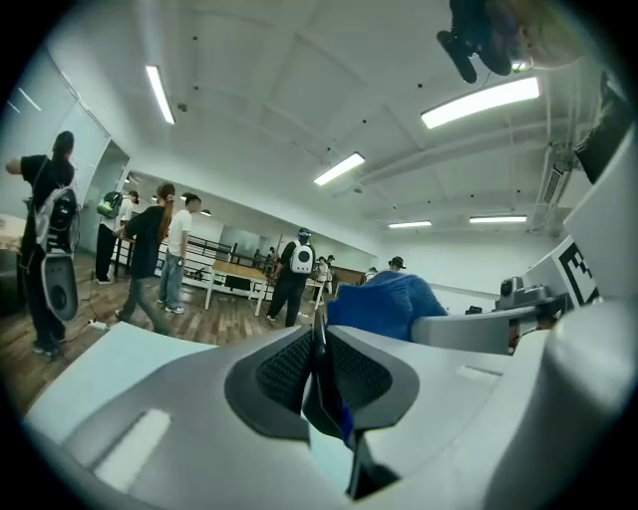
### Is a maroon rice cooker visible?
no

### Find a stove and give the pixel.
not in this picture

